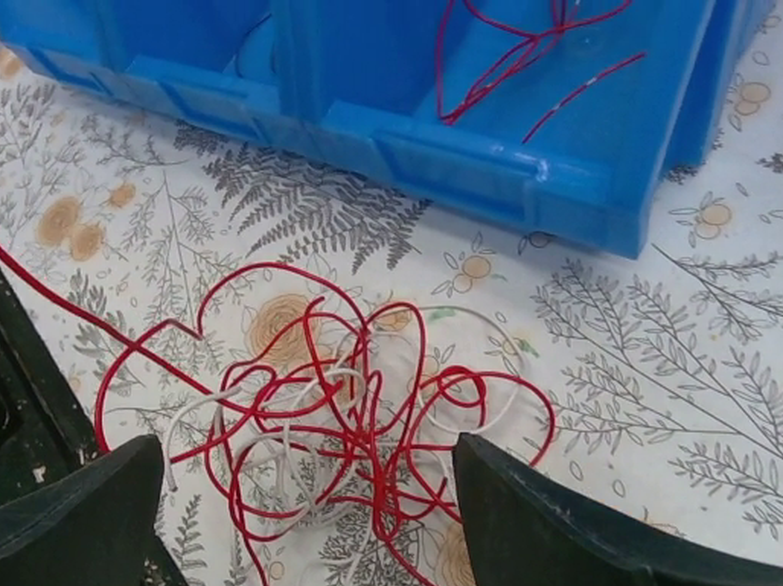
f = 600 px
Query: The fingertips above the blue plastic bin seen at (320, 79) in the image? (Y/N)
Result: N.
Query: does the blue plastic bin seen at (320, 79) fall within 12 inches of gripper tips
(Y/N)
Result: Y.
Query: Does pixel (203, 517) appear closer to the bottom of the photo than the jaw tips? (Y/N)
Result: Y.
